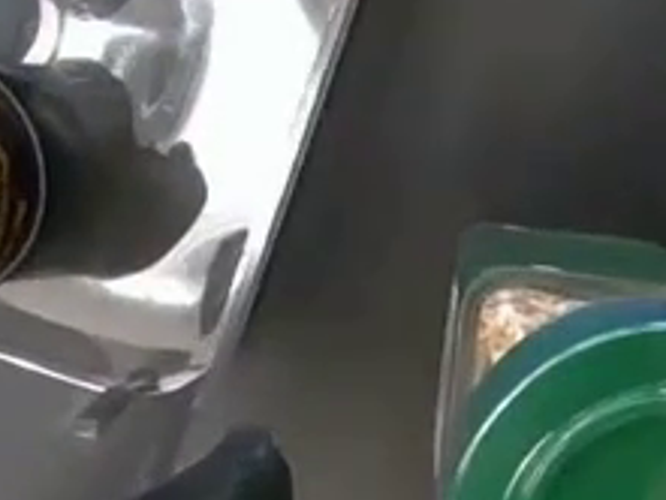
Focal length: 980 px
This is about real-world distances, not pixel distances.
Distance of the point at (158, 245) relative to the point at (411, 106)?
Roughly 0.056 m
Is distance camera to the point at (70, 239) smaller than 0.14 m?
No
depth from camera for the point at (103, 405)
Roughly 0.202 m
In this picture, how far from the camera is the point at (263, 206)?
Roughly 0.195 m
What distance separates the point at (525, 284) from the camera?
Roughly 0.112 m
Checking: how far is the point at (155, 34) from my camera right now?
Roughly 0.193 m
